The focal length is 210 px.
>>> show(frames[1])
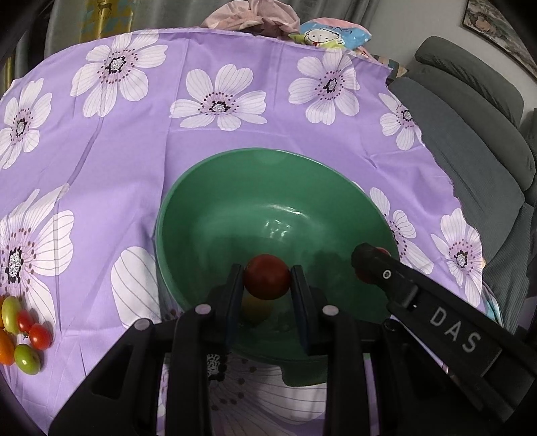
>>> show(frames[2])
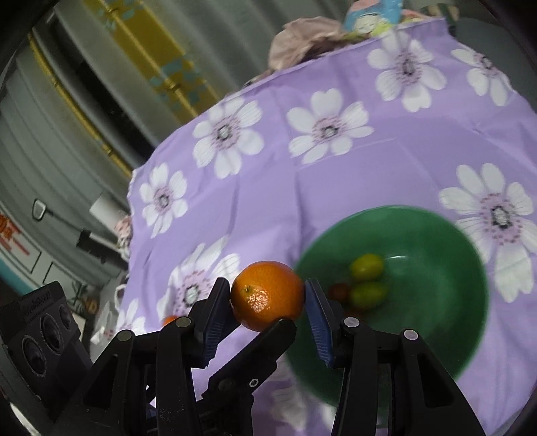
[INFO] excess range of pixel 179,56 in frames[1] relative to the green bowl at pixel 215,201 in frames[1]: 12.6 centimeters
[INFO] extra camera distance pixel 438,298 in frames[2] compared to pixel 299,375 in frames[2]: 2.7 centimeters
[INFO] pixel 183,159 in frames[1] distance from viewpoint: 28.2 centimeters
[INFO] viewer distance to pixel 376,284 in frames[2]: 20.2 centimeters
